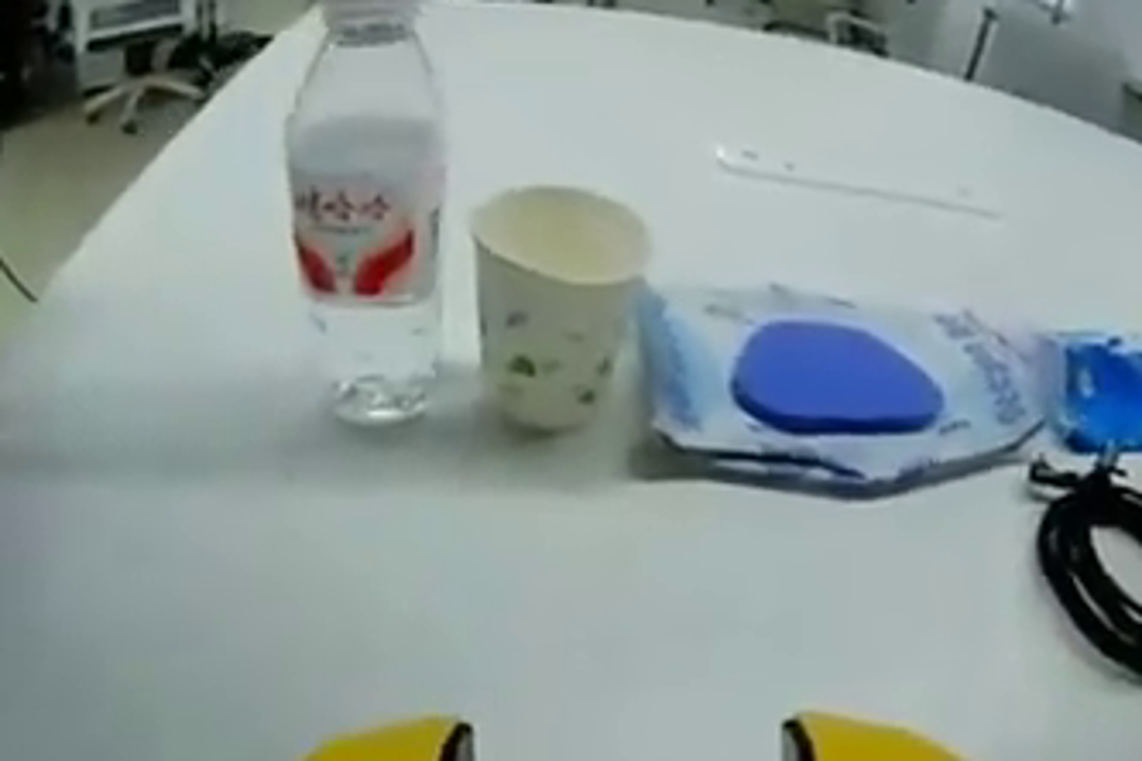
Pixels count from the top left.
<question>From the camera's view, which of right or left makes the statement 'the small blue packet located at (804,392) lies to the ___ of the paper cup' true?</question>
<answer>right</answer>
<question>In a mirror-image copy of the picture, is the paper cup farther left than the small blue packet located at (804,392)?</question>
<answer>no</answer>
